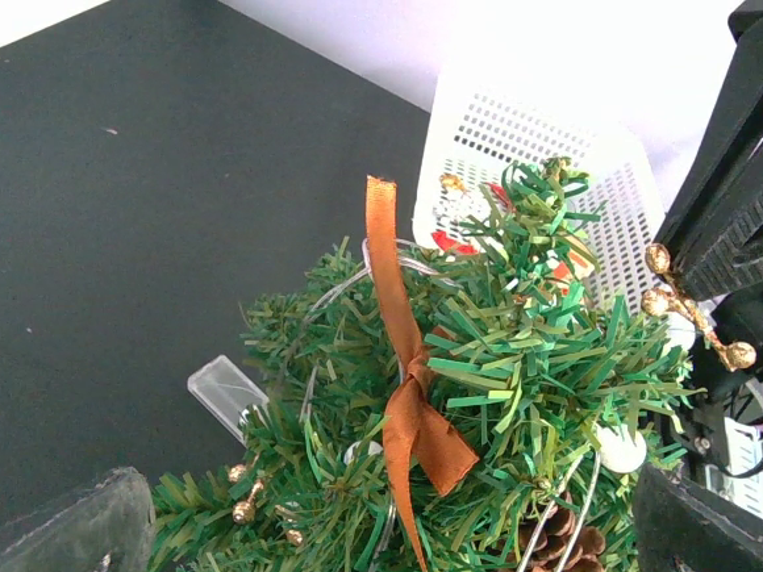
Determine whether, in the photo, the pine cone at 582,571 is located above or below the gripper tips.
Below.

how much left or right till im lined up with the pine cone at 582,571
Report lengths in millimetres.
58 mm to the right.

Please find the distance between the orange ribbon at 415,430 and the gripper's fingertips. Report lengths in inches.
1.6 in.

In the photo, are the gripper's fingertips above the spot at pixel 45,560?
Yes.

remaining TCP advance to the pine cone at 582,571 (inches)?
1.6 in.

